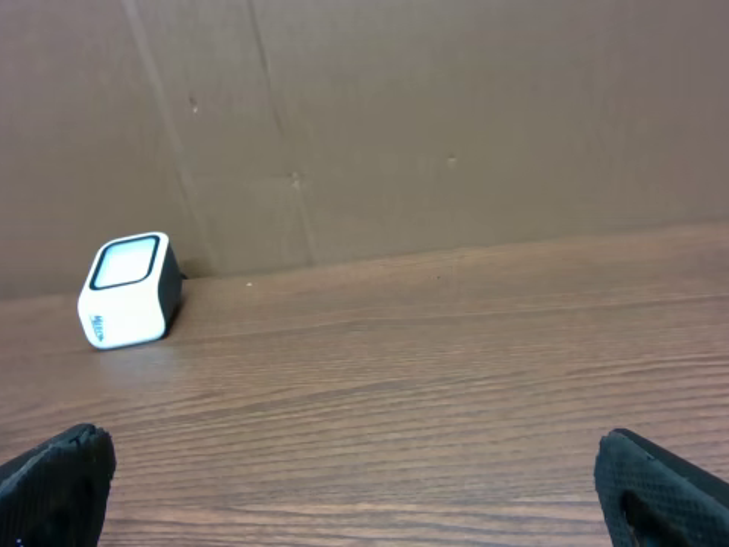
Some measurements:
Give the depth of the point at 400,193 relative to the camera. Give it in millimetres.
606 millimetres.
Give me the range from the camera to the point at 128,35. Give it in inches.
22.3 inches.
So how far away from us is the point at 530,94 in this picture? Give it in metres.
0.541 metres.
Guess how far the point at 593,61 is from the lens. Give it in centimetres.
51.9 centimetres.
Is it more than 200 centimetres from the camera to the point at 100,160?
No.
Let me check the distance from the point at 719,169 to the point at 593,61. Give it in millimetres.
192 millimetres.
